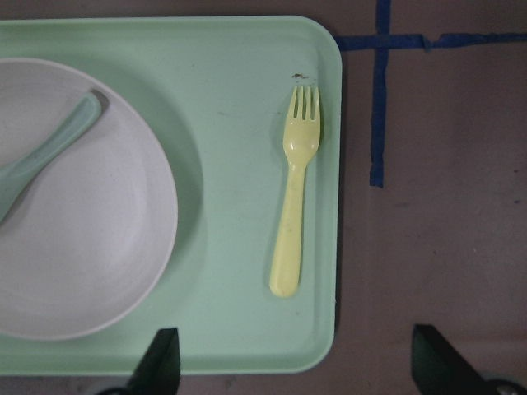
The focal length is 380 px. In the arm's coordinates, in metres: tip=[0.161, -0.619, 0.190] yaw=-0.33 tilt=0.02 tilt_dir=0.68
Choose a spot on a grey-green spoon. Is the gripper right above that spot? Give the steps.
Grey-green spoon: pixel (17, 173)
Spot straight below the gripper: (279, 252)
Offset right in the image ≈ -0.201 m
Offset up in the image ≈ 0.071 m
Image right, in the arm's axes = (cos(yaw), sin(yaw)) = (cos(-0.33), sin(-0.33)) = (0.946, -0.324)
Image up, in the arm's axes = (-sin(yaw), cos(yaw)) = (0.324, 0.946)
Move = offset right * image right + offset up * image up = -0.201 * (0.946, -0.324) + 0.071 * (0.324, 0.946) = (-0.167, 0.132) m
Target = tip + move = (0.161, -0.619) + (-0.167, 0.132) = (-0.006, -0.487) m
Distance to move = sqrt((-0.167)^2 + 0.132^2) = 0.213 m
Lined up (within 0.02 m)? 0.213 >= 0.02, so no
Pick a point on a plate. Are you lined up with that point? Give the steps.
Plate: pixel (88, 234)
Spot straight below the gripper: (279, 252)
Offset right in the image ≈ -0.156 m
Offset up in the image ≈ 0.020 m
Image right, in the arm's axes = (cos(yaw), sin(yaw)) = (cos(-0.33), sin(-0.33)) = (0.946, -0.324)
Image up, in the arm's axes = (-sin(yaw), cos(yaw)) = (0.324, 0.946)
Move = offset right * image right + offset up * image up = -0.156 * (0.946, -0.324) + 0.020 * (0.324, 0.946) = (-0.141, 0.069) m
Target = tip + move = (0.161, -0.619) + (-0.141, 0.069) = (0.020, -0.550) m
Distance to move = sqrt((-0.141)^2 + 0.069^2) = 0.157 m
Lined up (within 0.02 m)? 0.157 >= 0.02, so no
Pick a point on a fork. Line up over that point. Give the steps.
Fork: pixel (302, 119)
Spot straight below the gripper: (279, 252)
Offset right in the image ≈ 0.020 m
Offset up in the image ≈ 0.106 m
Image right, in the arm's axes = (cos(yaw), sin(yaw)) = (cos(-0.33), sin(-0.33)) = (0.946, -0.324)
Image up, in the arm's axes = (-sin(yaw), cos(yaw)) = (0.324, 0.946)
Move = offset right * image right + offset up * image up = 0.020 * (0.946, -0.324) + 0.106 * (0.324, 0.946) = (0.053, 0.094) m
Target = tip + move = (0.161, -0.619) + (0.053, 0.094) = (0.214, -0.525) m
Distance to move = sqrt(0.053^2 + 0.094^2) = 0.108 m
Lined up before the move (within 0.02 m)? 0.108 >= 0.02, so no
